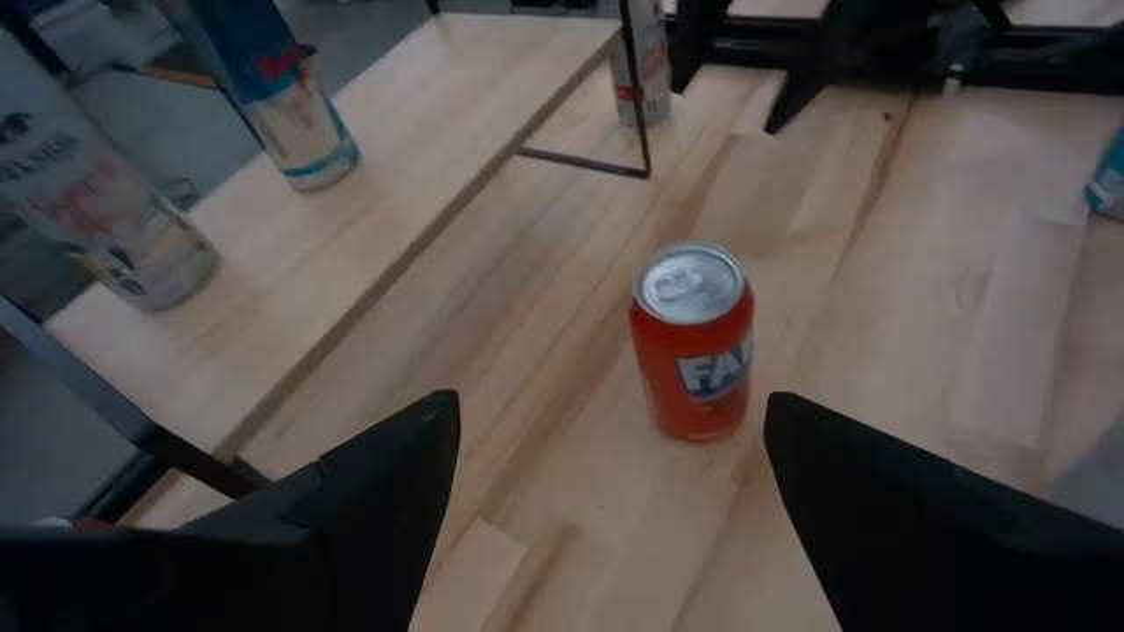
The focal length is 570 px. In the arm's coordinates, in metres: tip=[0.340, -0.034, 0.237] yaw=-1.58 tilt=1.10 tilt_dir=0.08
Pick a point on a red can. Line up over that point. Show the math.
Red can: pixel (692, 295)
Where the gripper would land: below the picture
Gap right in the picture ≈ 0.033 m
Gap up in the picture ≈ 0.138 m
Picture right, in the arm's axes = (cos(yaw), sin(yaw)) = (cos(-1.58), sin(-1.58)) = (-0.009, -1.000)
Picture up, in the arm's axes = (-sin(yaw), cos(yaw)) = (1.000, -0.009)
Move = gap right × picture right + gap up × picture up = 0.033 × (-0.009, -1.000) + 0.138 × (1.000, -0.009) = (0.138, -0.034) m
New position = tip + move = (0.340, -0.034) + (0.138, -0.034) = (0.478, -0.068) m
Distance to move = √(0.138² + (-0.034)²) = 0.142 m
Lined up already (within 0.02 m)? 0.142 ≥ 0.02, so no
